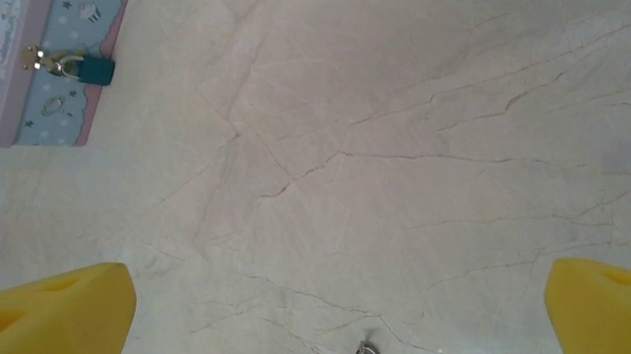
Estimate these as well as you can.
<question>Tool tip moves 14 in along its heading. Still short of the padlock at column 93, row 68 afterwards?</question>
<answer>No.</answer>
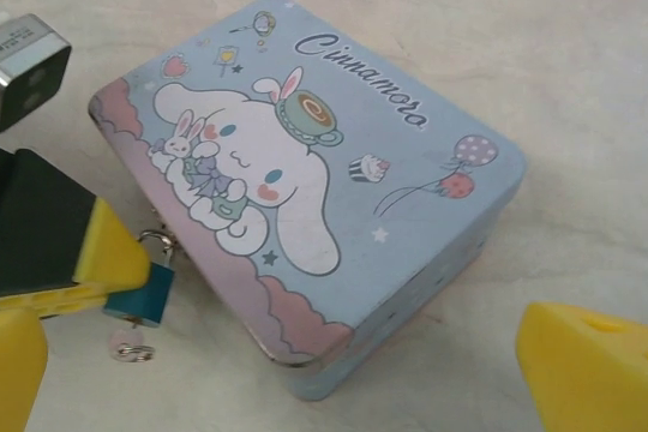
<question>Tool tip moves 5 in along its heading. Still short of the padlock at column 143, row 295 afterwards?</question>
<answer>No.</answer>
